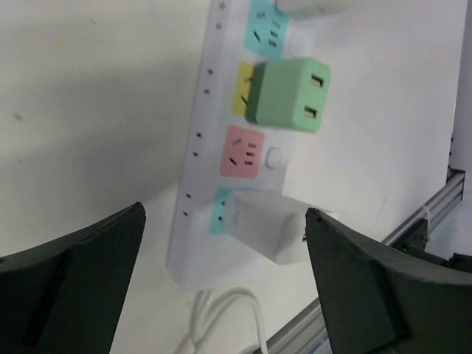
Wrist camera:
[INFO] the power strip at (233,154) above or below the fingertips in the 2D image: above
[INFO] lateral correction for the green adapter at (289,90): right
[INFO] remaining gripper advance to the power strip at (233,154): 2.2 inches
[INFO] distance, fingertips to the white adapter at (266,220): 1.4 inches
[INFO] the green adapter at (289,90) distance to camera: 6.4 inches
